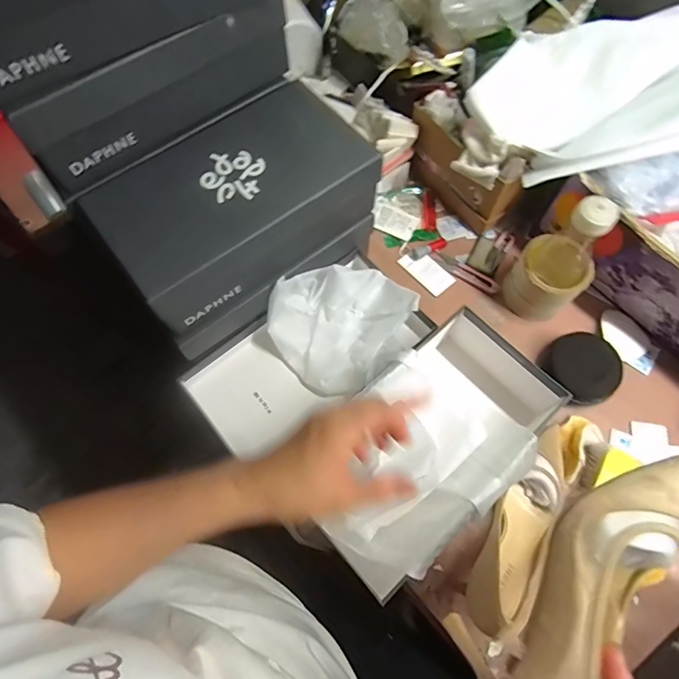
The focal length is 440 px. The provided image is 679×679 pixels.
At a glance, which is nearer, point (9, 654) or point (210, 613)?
point (9, 654)

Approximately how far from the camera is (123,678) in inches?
9.00

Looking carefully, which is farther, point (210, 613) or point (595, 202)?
point (595, 202)

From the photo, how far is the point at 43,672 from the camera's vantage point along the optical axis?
21.4 cm

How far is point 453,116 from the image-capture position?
0.631 m

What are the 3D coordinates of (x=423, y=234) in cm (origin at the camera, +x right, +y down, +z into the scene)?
(12.6, -15.8, 65.8)

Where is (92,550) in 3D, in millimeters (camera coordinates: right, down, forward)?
(-180, 153, 319)

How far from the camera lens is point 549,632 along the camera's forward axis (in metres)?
0.256

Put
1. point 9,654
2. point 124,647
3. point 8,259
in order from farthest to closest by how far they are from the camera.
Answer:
point 8,259 → point 124,647 → point 9,654

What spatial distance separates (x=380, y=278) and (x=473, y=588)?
370mm

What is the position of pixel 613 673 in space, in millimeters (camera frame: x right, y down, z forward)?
(163, 199, 261)

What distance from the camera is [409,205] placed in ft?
2.235

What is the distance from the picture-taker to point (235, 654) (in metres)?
0.326

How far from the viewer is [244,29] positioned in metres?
0.459

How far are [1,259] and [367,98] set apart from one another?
4.315ft

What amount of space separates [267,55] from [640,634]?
768 mm

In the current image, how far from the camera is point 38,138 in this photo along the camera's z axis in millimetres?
411

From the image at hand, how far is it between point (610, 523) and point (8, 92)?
58.2 centimetres

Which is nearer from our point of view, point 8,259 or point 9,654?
point 9,654

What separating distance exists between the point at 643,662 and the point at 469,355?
1.224 feet

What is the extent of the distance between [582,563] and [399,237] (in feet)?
1.602

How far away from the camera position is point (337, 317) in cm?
58.9

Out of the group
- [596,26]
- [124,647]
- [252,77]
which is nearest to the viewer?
[124,647]
